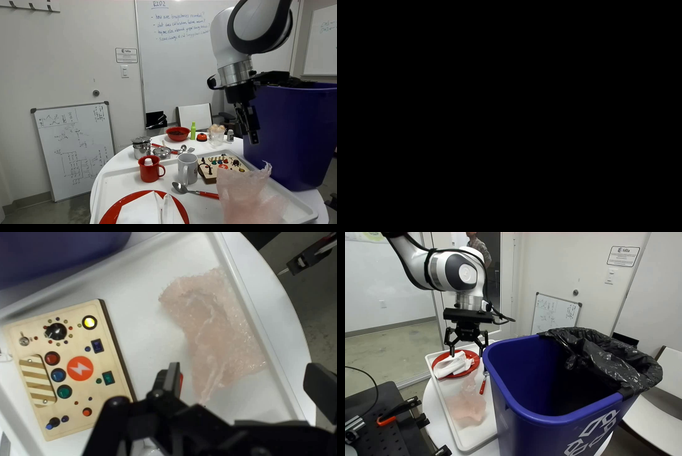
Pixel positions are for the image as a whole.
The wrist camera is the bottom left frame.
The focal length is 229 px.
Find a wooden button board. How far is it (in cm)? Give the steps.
Position in the image: (69, 368)
Opposite edges: (24, 384), (120, 352)
Apparent size = √((120 - 24)² + (384 - 352)²) = 101 px
Real size ≈ 15.9 cm
Depth = focal length · real size / apparent size = 229 · 15.9 / 101 = 36.1 cm
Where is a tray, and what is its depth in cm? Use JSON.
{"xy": [148, 269], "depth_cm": 38.7}
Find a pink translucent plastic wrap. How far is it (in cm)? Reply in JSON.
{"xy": [216, 334], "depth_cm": 40.0}
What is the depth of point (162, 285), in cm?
39.1
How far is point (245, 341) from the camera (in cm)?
40.3
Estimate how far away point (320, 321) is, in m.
1.25
